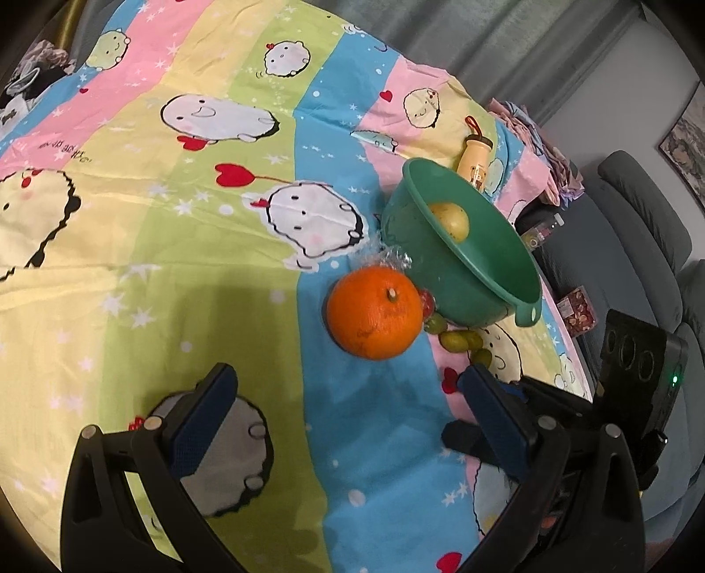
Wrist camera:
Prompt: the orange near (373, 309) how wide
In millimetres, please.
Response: Probably around 62 millimetres.

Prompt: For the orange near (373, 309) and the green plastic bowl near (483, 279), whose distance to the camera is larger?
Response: The green plastic bowl, I'd say.

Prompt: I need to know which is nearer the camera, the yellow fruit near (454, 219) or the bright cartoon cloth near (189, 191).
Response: That's the bright cartoon cloth.

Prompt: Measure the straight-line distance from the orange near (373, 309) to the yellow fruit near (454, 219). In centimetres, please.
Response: That's roughly 20.4 centimetres.

